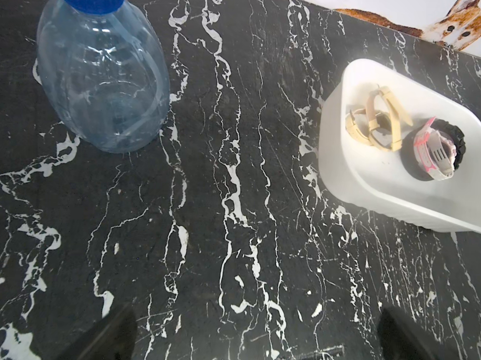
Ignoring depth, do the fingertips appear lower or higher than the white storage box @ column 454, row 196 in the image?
lower

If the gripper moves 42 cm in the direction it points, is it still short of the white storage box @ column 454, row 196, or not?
no

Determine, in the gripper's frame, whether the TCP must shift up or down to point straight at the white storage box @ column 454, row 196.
down

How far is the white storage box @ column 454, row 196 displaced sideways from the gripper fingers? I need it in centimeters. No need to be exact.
right by 28 cm

